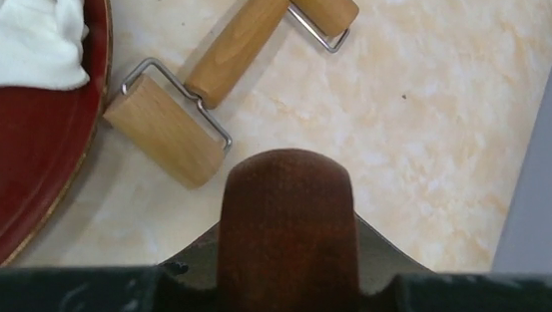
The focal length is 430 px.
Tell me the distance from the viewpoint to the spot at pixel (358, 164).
About 32.0 cm.
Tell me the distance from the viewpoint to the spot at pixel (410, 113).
About 35.1 cm.
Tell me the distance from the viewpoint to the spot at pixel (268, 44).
About 29.1 cm.
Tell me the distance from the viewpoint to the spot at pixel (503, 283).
About 3.3 cm.
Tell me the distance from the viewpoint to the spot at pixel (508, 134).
About 41.7 cm.
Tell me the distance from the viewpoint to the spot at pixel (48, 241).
About 22.2 cm.
